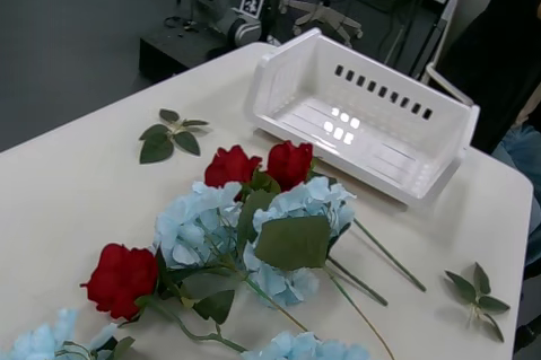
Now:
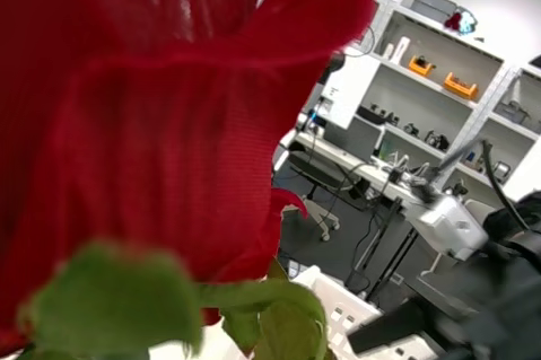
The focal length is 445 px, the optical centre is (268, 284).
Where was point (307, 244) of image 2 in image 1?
hidden
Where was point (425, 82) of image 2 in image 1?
out of view
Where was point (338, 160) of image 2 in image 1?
out of view
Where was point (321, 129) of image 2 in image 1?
out of view
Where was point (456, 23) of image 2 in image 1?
out of view
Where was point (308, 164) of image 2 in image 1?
out of view
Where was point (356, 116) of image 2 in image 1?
out of view
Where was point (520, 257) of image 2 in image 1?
out of view
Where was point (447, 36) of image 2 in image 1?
out of view
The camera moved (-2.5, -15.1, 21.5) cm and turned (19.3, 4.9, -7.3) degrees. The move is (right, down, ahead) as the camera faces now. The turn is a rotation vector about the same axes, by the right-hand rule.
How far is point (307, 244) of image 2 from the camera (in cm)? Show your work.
In image 1: hidden, so can't triangulate
Depth ≈ 329.6 cm
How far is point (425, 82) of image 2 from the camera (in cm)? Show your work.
In image 1: out of view, so can't triangulate
Depth ≈ 485.1 cm
